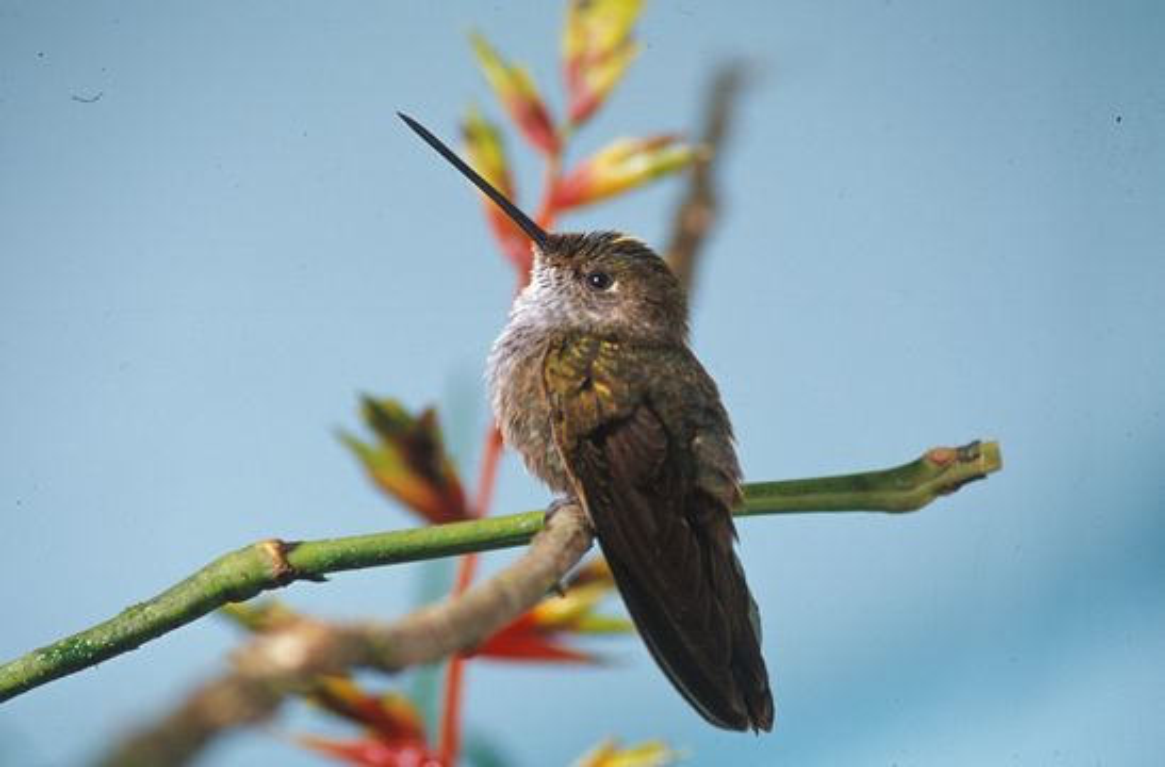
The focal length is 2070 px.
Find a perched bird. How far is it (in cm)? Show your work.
Pixel: (635, 448)
Edges: (405, 116), (755, 729)
Apparent size = √((755 - 405)² + (729 - 116)²) = 706 px
True size ≈ 12.3 cm
Depth = focal length · true size / apparent size = 2070 · 12.3 / 706 = 36.1 cm
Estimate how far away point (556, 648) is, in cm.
34.1
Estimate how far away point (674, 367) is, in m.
0.379
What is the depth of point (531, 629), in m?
0.340
